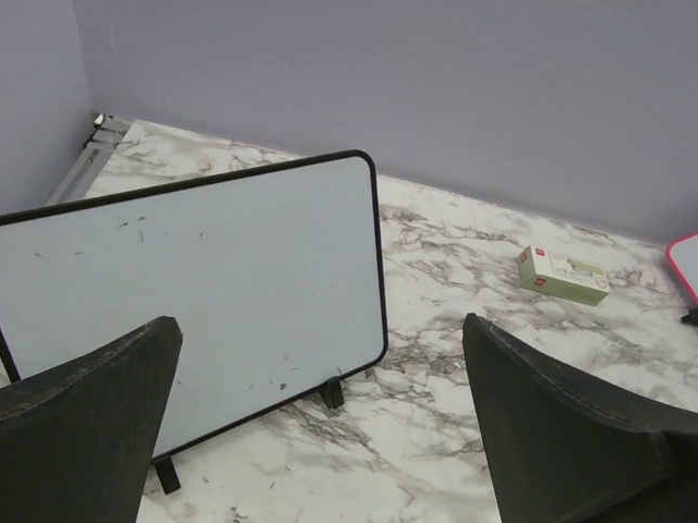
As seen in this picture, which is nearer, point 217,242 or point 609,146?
point 217,242

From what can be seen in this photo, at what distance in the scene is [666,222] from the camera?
781 mm

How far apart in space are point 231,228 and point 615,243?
2.179ft

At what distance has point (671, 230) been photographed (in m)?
0.794

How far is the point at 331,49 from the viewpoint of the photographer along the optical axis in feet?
1.939

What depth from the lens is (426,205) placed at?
706 millimetres

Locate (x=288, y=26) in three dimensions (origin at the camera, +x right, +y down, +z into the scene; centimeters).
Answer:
(-7.4, -28.5, 57.2)

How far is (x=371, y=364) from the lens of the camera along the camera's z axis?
1.537 ft

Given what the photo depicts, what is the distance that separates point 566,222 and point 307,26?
19.78 inches

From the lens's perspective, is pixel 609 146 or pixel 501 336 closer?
pixel 501 336

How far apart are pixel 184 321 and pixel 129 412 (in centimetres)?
25.5

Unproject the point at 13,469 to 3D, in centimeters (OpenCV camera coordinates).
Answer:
(-5.2, 3.2, 7.1)

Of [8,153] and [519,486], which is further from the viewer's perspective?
[8,153]

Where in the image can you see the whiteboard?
(191,271)

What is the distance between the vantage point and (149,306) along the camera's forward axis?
338mm

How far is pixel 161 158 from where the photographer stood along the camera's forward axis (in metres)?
0.628

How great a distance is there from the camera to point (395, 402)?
481mm

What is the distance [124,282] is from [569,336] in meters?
0.526
